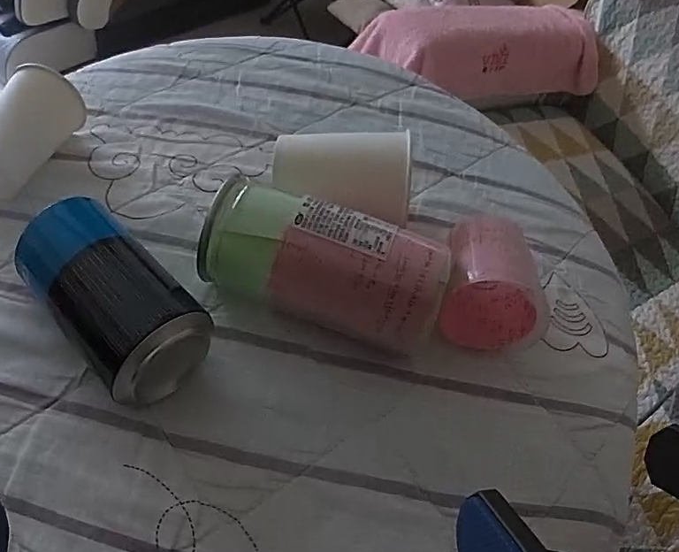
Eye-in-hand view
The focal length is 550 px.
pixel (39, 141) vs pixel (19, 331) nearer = pixel (19, 331)
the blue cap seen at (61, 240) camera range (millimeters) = 257
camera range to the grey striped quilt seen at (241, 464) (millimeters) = 261
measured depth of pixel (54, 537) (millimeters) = 215
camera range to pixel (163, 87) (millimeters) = 443
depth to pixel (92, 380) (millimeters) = 272
